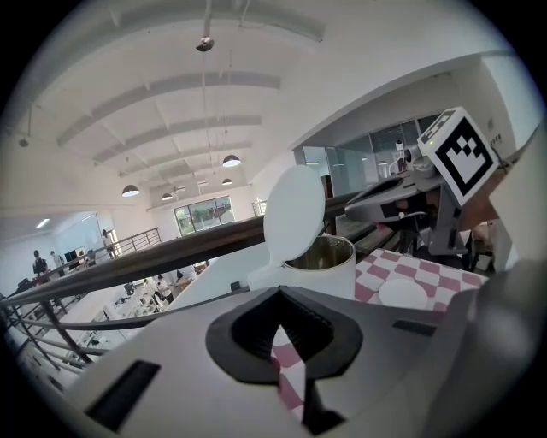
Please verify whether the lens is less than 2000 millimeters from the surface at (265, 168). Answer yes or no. no
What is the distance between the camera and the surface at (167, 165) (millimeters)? 4055 millimeters
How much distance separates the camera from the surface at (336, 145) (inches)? 138.6 inches
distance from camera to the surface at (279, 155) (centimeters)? 360.2 centimeters
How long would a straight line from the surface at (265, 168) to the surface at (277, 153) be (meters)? 1.300 meters
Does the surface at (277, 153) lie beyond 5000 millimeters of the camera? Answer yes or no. no
